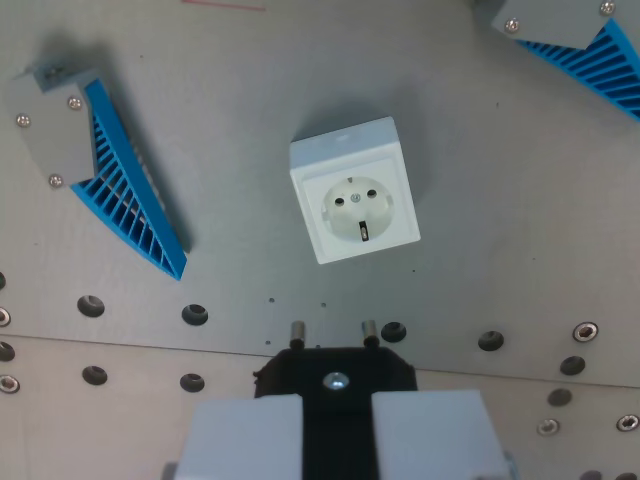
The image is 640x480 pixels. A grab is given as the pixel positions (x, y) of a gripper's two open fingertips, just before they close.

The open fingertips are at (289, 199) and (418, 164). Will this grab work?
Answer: Yes

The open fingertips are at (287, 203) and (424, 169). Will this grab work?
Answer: Yes

